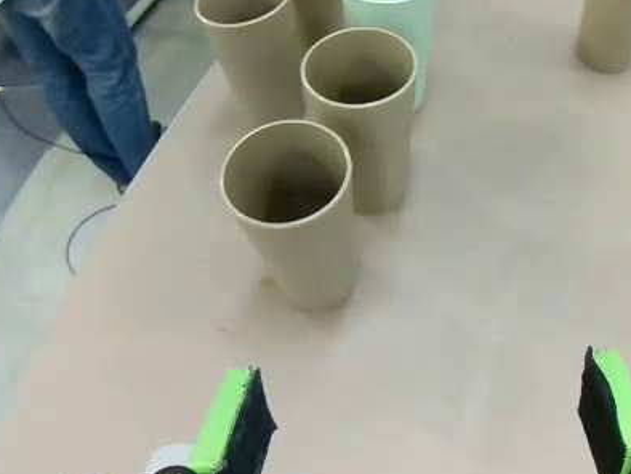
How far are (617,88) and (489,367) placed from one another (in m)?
0.363

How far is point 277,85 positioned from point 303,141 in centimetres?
15.9

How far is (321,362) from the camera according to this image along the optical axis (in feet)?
1.575

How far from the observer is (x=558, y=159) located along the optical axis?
0.547m

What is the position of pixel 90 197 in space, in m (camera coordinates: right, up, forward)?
(-0.745, 0.121, 1.823)

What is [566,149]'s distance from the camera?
1.810ft

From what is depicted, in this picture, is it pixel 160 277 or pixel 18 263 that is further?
pixel 18 263

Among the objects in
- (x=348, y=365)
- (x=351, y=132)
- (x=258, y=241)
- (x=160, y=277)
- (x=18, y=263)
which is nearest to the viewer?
(x=258, y=241)

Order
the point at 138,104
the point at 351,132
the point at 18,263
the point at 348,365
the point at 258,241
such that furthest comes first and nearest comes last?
the point at 18,263 → the point at 138,104 → the point at 348,365 → the point at 351,132 → the point at 258,241

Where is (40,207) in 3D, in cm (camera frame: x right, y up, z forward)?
(-94.2, 8.9, 183.8)

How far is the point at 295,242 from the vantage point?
378 mm

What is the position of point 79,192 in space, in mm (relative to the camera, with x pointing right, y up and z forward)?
(-797, 138, 1846)

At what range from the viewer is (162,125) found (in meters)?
1.930

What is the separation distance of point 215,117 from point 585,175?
401 millimetres

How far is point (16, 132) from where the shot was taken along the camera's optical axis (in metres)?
2.048

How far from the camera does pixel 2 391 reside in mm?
1505

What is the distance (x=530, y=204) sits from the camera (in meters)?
0.526

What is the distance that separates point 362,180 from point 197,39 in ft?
6.086

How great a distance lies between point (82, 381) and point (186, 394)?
10.5cm

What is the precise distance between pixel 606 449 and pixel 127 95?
141.6 centimetres

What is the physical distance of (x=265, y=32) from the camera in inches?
18.90

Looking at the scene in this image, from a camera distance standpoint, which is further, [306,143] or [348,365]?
[348,365]

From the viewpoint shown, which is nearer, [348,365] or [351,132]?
[351,132]
